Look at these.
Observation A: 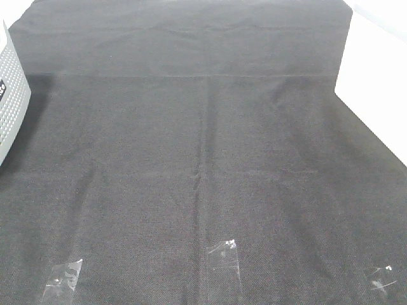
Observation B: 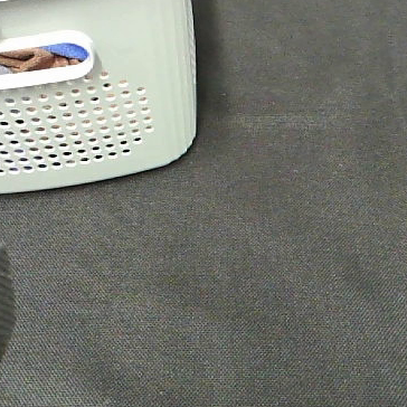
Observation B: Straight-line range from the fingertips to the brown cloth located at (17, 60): 15.8 in.
